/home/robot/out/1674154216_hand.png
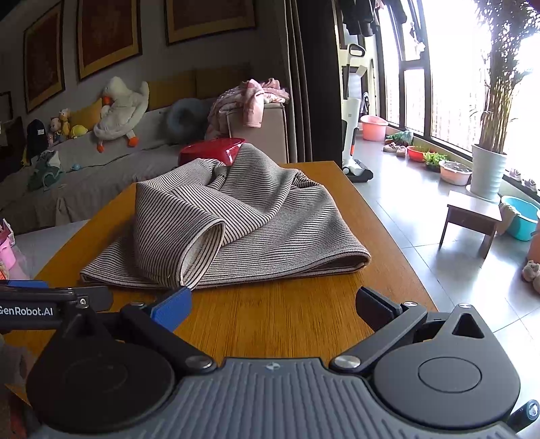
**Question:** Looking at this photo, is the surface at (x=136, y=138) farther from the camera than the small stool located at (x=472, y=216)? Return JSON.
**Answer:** {"estimate": true}

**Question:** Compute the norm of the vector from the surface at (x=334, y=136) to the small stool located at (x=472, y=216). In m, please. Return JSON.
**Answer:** {"estimate_m": 0.97}

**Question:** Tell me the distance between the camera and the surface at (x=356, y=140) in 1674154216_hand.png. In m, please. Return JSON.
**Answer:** {"estimate_m": 3.26}

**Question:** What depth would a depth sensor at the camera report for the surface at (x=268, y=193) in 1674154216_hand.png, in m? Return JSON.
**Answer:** {"estimate_m": 0.37}

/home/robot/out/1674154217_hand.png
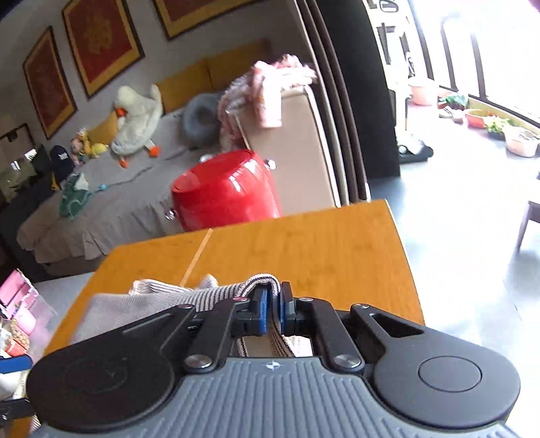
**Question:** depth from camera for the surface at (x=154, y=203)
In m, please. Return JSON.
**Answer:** {"estimate_m": 0.96}

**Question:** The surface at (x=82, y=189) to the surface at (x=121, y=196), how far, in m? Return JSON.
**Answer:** {"estimate_m": 0.90}

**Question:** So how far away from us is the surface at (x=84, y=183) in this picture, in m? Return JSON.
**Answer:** {"estimate_m": 1.69}

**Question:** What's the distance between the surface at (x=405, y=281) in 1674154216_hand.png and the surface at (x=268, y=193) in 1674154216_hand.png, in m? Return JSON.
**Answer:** {"estimate_m": 0.22}

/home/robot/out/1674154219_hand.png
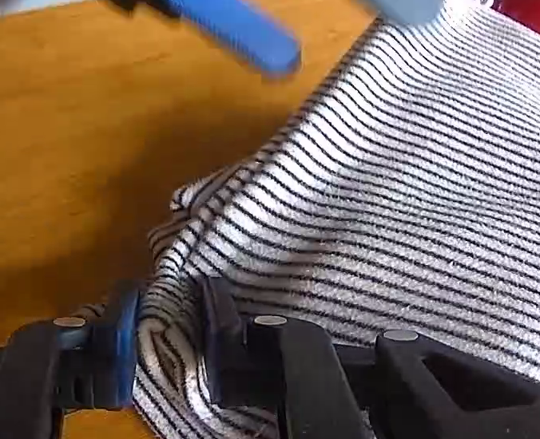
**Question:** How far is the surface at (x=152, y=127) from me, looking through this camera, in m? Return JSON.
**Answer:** {"estimate_m": 0.27}

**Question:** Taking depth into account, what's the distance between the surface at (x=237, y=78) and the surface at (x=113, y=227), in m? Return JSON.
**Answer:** {"estimate_m": 0.14}

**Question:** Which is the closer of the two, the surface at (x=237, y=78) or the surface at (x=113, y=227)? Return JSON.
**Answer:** {"estimate": "surface at (x=113, y=227)"}

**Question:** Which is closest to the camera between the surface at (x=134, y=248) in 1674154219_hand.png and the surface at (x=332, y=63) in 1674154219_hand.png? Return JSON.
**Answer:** {"estimate": "surface at (x=134, y=248) in 1674154219_hand.png"}

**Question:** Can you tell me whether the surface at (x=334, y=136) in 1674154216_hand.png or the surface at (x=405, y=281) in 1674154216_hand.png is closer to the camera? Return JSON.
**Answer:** {"estimate": "surface at (x=405, y=281) in 1674154216_hand.png"}

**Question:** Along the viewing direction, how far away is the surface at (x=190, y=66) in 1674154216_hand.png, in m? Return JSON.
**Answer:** {"estimate_m": 1.50}

